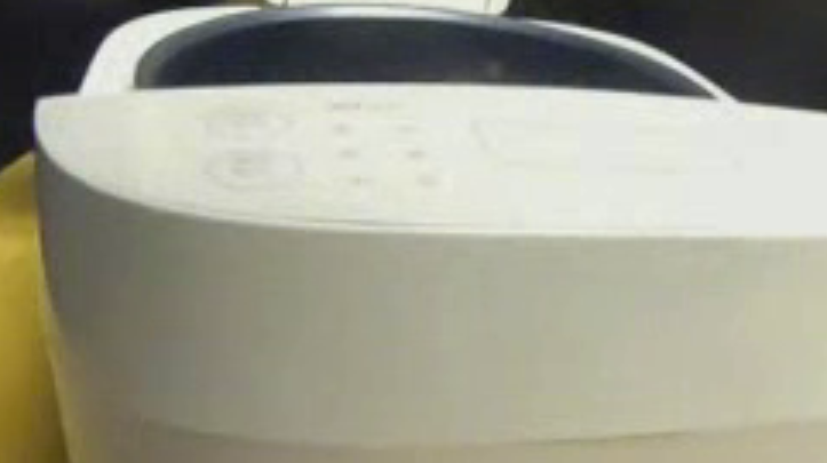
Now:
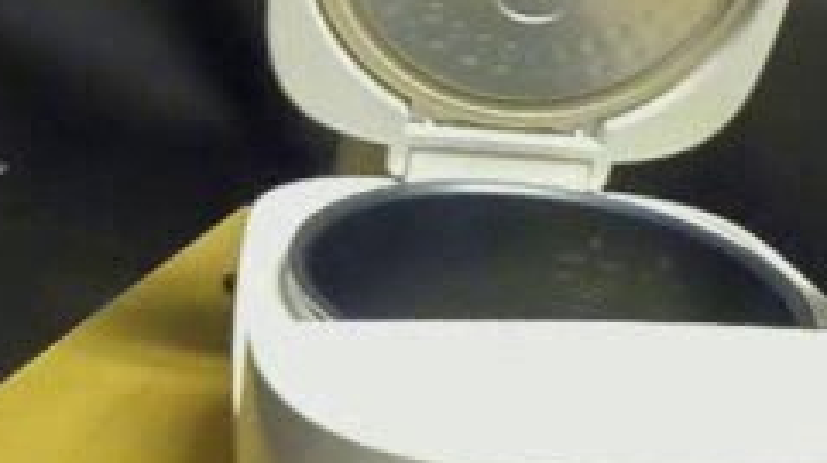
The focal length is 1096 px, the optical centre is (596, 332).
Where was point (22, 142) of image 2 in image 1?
out of view
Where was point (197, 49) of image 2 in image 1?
out of view
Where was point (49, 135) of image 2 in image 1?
out of view
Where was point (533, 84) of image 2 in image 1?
out of view
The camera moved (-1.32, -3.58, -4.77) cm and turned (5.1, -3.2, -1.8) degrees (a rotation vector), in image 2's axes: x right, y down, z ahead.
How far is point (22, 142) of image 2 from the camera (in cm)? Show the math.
In image 1: out of view, so can't triangulate
Estimated depth ≈ 79.3 cm
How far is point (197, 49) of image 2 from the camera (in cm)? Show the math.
In image 1: out of view, so can't triangulate
Estimated depth ≈ 79.7 cm
